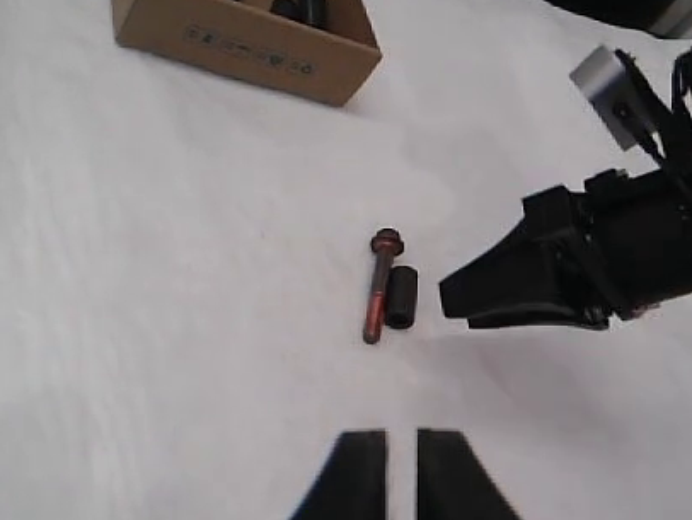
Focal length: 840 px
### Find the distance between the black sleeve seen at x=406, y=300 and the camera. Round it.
45 cm.

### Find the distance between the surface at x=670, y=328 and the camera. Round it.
60 cm.

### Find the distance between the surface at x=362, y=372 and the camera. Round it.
43 cm.

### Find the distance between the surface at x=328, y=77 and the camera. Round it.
52 cm.

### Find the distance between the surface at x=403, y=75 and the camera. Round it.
60 cm.

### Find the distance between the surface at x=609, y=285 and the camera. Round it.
35 cm.

